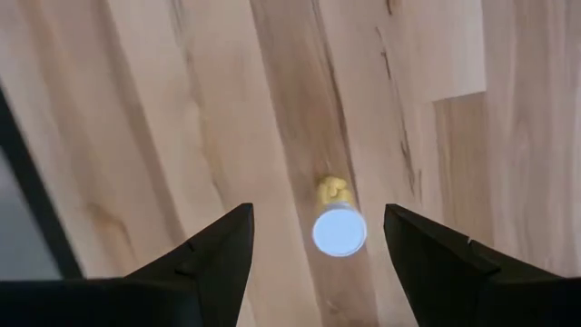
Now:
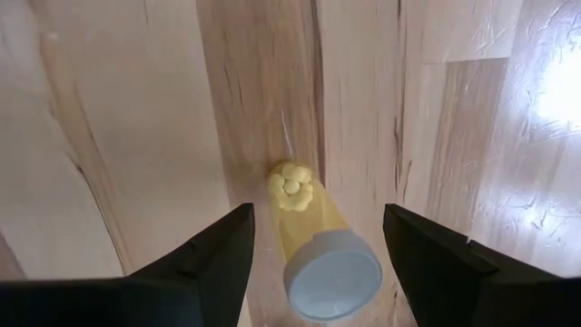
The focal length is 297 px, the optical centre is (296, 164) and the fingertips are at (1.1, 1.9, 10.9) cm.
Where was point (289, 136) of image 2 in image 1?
[327, 159]
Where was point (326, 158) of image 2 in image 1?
[354, 172]
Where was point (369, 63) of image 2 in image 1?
[375, 108]
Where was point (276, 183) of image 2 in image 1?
[322, 190]
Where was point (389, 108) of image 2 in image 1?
[395, 135]
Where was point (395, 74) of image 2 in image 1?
[395, 114]
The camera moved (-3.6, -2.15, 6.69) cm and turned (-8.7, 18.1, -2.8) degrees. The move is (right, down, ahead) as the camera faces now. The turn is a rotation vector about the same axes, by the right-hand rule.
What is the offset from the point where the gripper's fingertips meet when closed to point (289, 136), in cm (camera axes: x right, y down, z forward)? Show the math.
Match in image 1: (327, 159)
Lens distortion: small
Without the rotation = (327, 159) rotated by (8.7, -18.1, 2.8) degrees = (233, 112)
Disparity in x = 233 - 289 = -56 px
Pixels from centre = 233 - 296 = -63 px
Depth = (focal length · move right - pixels from centre · move ahead) / disparity = (297 · (-3.6) - (-63) · 6.69) / (-56) = (-1069.2 - (-421.47)) / (-56) = -647.73 / (-56) = 11.6 cm
Right of the camera = (x - centre x) · depth / focal length = (289 - 296) · 11.6 / 297 = -0.3 cm
Down from the camera = (y - centre y) · depth / focal length = (136 - 164) · 11.6 / 297 = -1.1 cm
From the fingertips = (right, down, depth) - fingertips = (-0.3, -1.1, 11.6) - (1.1, 1.9, 10.9) = (-1.4, -3.0, 0.7) cm
Is that point where the fingertips would close? no
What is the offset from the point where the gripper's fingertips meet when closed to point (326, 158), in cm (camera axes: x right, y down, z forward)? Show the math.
Match in image 1: (354, 172)
Lens distortion: small
Without the rotation = (354, 172) rotated by (8.7, -18.1, 2.8) degrees = (260, 127)
Disparity in x = 260 - 326 = -66 px
Pixels from centre = 260 - 296 = -36 px
Depth = (focal length · move right - pixels from centre · move ahead) / disparity = (297 · (-3.6) - (-36) · 6.69) / (-66) = (-1069.2 - (-240.84)) / (-66) = -828.36 / (-66) = 12.6 cm
Right of the camera = (x - centre x) · depth / focal length = (326 - 296) · 12.6 / 297 = 1.3 cm
Down from the camera = (y - centre y) · depth / focal length = (158 - 164) · 12.6 / 297 = -0.3 cm
From the fingertips = (right, down, depth) - fingertips = (1.3, -0.3, 12.6) - (1.1, 1.9, 10.9) = (0.2, -2.2, 1.7) cm
Is that point where the fingertips would close? no
